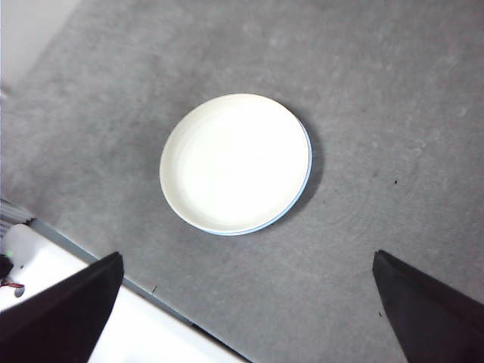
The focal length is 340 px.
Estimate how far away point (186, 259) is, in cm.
44.7
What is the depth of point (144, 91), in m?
0.593
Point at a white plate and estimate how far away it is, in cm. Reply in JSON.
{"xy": [236, 160], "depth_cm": 47.1}
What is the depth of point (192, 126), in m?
0.513
